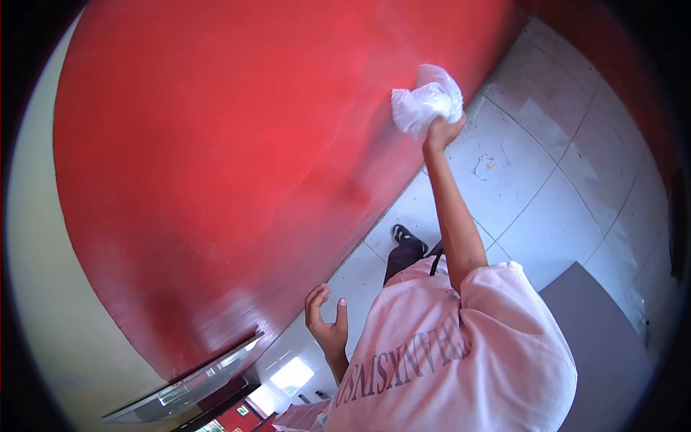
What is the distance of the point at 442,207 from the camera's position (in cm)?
37.3

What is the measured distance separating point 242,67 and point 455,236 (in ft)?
1.550

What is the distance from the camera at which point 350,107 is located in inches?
13.56

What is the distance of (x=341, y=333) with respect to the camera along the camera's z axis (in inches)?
13.98

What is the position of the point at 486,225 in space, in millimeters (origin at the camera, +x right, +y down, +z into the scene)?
(773, 1, 1048)

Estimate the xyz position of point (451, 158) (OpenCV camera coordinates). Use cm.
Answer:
(57.8, -36.5, 107.4)

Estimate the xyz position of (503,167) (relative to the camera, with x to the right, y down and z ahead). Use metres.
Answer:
(0.839, -0.307, 0.937)

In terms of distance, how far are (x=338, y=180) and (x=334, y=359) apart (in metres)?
0.389

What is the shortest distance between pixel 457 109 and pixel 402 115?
0.414ft

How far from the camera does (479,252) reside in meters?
0.317

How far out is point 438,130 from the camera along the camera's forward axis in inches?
14.74

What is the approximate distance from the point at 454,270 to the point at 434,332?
0.133 m

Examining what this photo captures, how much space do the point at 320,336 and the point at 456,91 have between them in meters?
0.540

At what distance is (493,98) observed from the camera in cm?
85.7

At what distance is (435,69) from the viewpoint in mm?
347

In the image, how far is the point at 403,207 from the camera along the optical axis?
1.276m

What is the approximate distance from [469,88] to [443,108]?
70.2 cm

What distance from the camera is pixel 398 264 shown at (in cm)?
75.9
